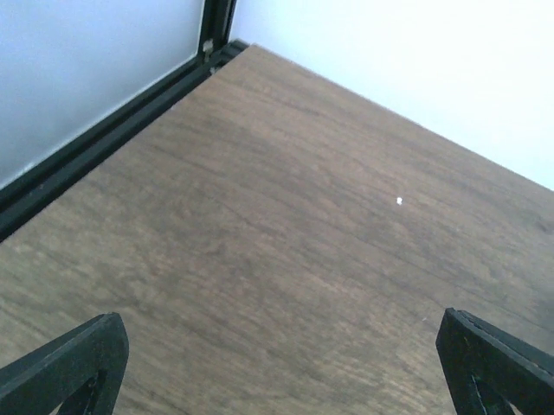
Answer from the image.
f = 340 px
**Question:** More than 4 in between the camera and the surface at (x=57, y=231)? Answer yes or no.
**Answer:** Yes

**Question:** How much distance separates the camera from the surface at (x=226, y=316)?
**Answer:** 7.4 in

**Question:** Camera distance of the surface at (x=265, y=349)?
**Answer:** 7.1 in

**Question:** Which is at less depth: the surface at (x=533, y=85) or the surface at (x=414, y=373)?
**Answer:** The surface at (x=414, y=373)

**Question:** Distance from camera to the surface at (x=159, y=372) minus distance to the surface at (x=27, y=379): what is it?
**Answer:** 3.9 in

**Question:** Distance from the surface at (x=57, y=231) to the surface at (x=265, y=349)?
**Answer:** 5.2 in

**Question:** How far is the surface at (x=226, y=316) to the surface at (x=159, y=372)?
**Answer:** 1.7 in

